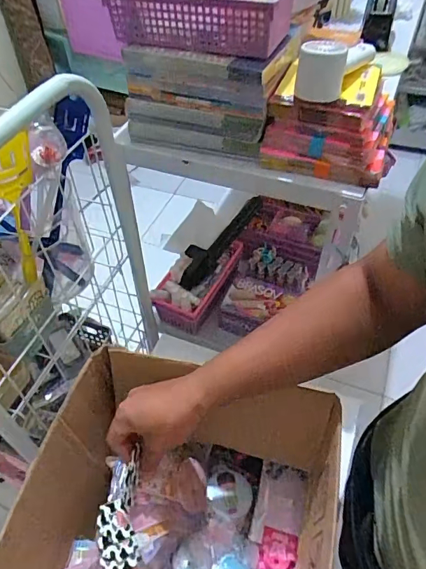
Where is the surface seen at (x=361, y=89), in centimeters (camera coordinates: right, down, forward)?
(18.9, -24.9, 54.7)

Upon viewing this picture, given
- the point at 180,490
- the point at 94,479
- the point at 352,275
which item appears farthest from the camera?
the point at 94,479

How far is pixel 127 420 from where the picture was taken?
0.50m

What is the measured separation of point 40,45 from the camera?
86.73 inches

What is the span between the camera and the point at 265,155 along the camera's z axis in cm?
59.0

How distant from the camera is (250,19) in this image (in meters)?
0.50

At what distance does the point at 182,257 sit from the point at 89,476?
50.4 cm

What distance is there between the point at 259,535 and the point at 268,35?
2.128ft

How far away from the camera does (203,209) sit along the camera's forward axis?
1.00m

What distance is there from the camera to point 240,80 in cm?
53.6

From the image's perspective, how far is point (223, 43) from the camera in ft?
1.74

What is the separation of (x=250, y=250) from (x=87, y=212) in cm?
42.7

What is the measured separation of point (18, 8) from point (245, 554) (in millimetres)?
2514

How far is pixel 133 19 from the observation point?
1.830 feet

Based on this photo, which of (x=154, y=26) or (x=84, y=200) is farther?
(x=84, y=200)

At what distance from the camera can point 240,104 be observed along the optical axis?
1.837 feet

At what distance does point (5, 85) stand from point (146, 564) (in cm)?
255.7

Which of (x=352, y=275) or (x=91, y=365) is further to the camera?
(x=91, y=365)

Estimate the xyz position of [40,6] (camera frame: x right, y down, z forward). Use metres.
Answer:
(-0.979, -1.572, 2.357)

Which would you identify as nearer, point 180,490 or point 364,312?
point 364,312

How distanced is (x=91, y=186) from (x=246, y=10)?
1.082 feet

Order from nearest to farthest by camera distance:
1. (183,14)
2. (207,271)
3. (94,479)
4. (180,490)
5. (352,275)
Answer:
(352,275), (183,14), (180,490), (94,479), (207,271)

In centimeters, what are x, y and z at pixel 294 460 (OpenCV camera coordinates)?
(11.2, 24.2, 60.7)
